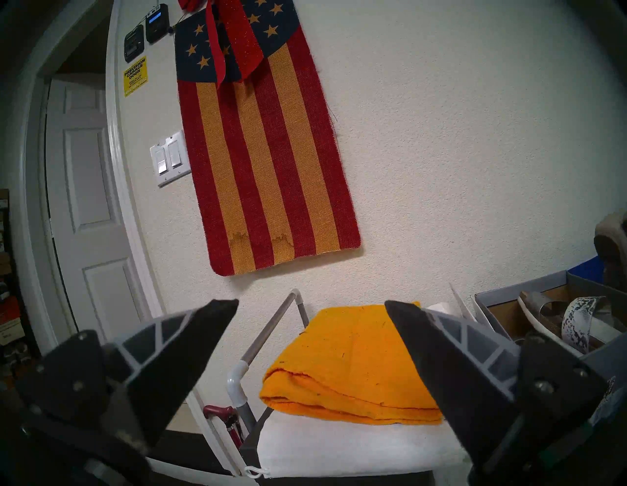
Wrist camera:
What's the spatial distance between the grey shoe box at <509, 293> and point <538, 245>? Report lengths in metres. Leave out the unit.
0.158
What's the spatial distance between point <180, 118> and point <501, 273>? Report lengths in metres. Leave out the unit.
0.811
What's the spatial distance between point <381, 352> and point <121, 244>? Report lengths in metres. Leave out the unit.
1.445
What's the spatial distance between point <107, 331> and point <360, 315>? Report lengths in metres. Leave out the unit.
1.329
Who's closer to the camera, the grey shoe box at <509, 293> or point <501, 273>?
grey shoe box at <509, 293>
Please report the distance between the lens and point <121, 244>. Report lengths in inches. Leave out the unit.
46.1
